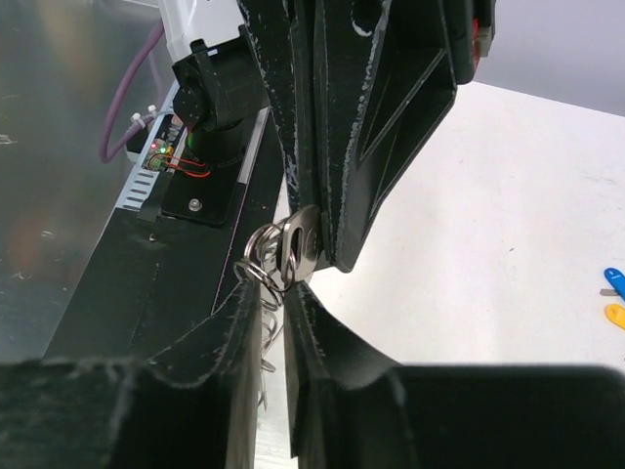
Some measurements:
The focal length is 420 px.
Operator: Which is the far one, the surface at (556, 135) or the surface at (480, 345)?
Robot: surface at (556, 135)
Operator: How far from the camera would you say the surface at (347, 43) is in cm? Digits only.
Robot: 11.9
Operator: Nearer to camera: the surface at (214, 24), or the surface at (515, 198)?
Robot: surface at (214, 24)
